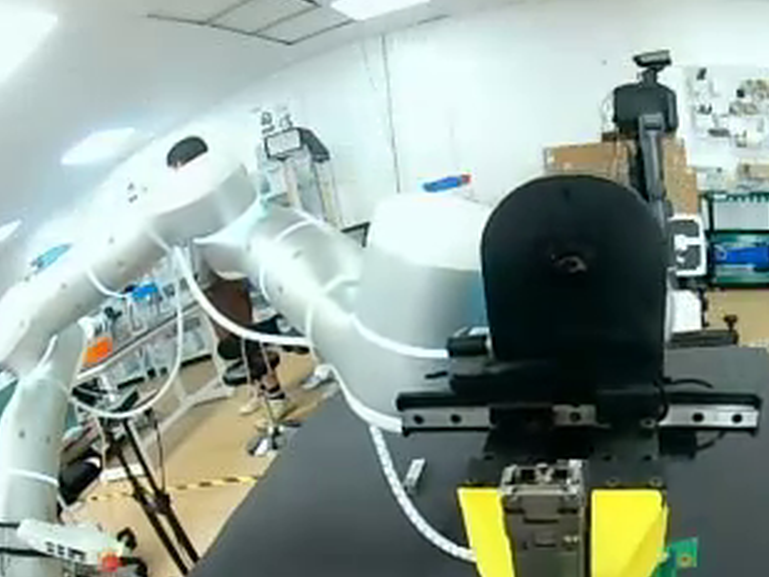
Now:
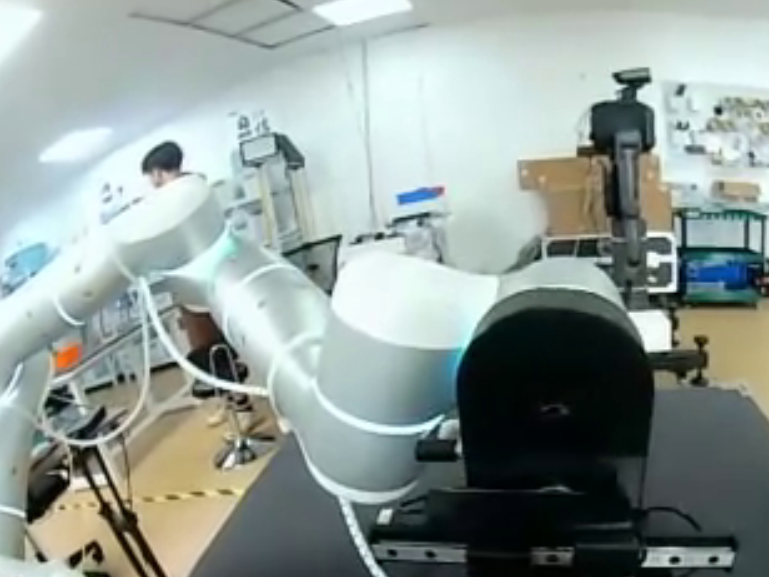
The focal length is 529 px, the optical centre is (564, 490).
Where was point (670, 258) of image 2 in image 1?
[698, 241]
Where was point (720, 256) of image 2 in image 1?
[748, 238]
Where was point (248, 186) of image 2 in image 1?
[274, 180]
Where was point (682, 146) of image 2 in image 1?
[706, 129]
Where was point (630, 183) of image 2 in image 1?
[655, 164]
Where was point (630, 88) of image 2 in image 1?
[651, 71]
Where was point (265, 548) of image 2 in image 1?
[298, 500]
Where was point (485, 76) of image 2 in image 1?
[507, 65]
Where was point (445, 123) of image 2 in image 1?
[469, 113]
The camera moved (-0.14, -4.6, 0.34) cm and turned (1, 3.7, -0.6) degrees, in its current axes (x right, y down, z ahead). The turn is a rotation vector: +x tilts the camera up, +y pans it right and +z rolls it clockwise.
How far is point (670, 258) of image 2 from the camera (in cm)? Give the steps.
In image 1: (698, 241)
Lens distortion: too large to triangulate
Depth: about 237.0 cm
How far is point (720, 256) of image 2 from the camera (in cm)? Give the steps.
In image 1: (748, 238)
Lens distortion: too large to triangulate
Depth: about 356.8 cm
